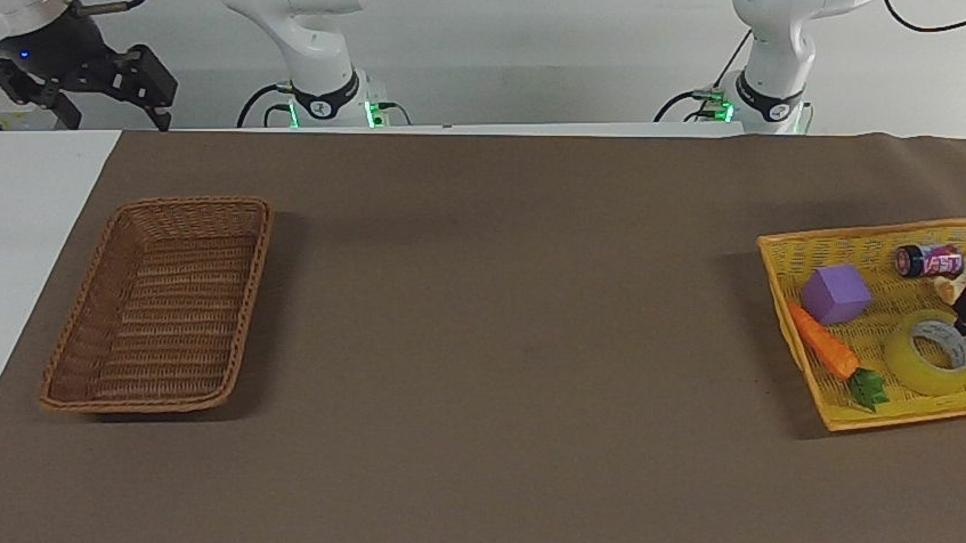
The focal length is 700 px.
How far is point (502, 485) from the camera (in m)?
0.88
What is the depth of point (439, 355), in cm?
98.8
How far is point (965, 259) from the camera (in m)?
1.04
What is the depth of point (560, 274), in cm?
107.3
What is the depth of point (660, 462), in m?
0.90
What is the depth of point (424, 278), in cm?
106.5
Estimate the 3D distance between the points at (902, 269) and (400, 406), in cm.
76.3
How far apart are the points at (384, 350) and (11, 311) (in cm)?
54.8
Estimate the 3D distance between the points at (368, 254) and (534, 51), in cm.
97.4
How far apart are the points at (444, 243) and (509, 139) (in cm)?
25.5
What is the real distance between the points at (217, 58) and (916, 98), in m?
1.93
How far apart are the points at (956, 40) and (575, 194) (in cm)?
133.4
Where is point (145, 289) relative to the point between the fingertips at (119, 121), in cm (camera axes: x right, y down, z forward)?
-14.2, 18.1, 29.8
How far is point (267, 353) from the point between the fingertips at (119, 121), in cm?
37.7
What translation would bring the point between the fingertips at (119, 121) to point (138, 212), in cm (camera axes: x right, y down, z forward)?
-17.1, 6.7, 33.1
